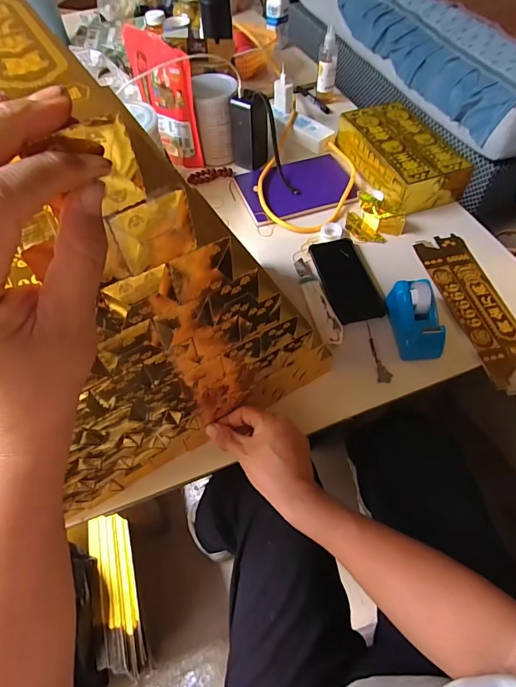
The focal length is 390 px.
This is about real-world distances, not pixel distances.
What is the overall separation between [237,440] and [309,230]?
16.43 inches

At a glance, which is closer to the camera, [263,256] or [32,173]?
[32,173]

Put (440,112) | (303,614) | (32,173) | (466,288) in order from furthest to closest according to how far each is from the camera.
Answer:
(440,112), (466,288), (303,614), (32,173)

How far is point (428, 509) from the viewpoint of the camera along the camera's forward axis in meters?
0.523

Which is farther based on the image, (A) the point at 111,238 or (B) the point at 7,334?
(A) the point at 111,238

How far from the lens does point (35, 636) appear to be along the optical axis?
0.696 feet

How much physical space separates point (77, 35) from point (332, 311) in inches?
48.00

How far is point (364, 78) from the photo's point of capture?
5.802 feet

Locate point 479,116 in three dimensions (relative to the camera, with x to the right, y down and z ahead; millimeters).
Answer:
(655, -674, 1158)

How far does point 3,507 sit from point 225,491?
41.3 centimetres

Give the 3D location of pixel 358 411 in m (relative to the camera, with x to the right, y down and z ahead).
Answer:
(0.130, 0.088, 0.507)

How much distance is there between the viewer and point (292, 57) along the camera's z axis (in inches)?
42.02

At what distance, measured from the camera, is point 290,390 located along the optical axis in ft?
1.685

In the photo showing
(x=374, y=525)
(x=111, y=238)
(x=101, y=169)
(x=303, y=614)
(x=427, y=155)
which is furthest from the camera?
(x=427, y=155)

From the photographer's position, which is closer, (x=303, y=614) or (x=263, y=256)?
(x=303, y=614)

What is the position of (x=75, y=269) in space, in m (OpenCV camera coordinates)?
(-0.079, -0.032, 0.169)

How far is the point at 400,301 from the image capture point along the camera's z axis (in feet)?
1.813

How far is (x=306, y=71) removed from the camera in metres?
1.015

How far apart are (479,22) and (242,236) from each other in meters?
1.295

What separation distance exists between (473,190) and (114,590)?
1.485 metres

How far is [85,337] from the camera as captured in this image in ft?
0.605

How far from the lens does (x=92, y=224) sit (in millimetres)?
170

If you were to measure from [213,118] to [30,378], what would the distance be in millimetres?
724
